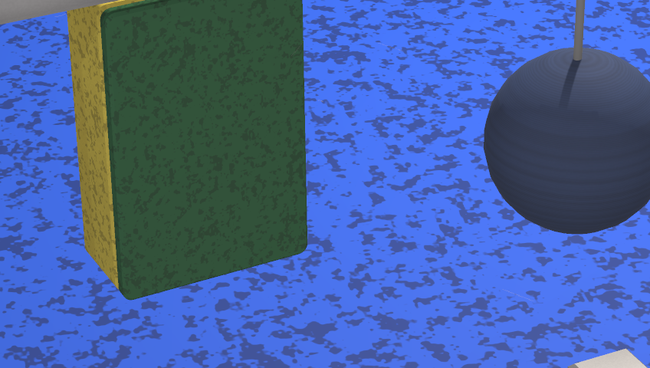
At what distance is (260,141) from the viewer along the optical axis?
2.478ft

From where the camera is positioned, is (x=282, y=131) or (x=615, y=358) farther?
(x=615, y=358)

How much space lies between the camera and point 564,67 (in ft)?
2.620

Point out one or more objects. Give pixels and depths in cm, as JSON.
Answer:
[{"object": "ball", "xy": [572, 141], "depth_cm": 78.7}]

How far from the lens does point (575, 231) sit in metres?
0.811

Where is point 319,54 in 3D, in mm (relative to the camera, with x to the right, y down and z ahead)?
(-3, -72, 1271)

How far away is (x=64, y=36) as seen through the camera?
1.294 metres

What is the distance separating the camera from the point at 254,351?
39.79 inches

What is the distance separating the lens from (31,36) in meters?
1.294

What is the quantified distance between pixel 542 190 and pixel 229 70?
127mm

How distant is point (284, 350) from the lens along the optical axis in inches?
39.80

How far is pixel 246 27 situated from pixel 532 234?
39.3 centimetres

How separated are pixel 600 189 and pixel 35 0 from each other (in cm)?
21.8

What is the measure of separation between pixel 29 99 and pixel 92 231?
0.464 metres

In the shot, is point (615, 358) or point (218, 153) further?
point (615, 358)

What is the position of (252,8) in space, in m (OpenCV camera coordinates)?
(-0.023, -0.056, 0.731)

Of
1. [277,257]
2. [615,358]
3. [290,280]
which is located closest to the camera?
[277,257]

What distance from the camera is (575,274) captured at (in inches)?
41.95
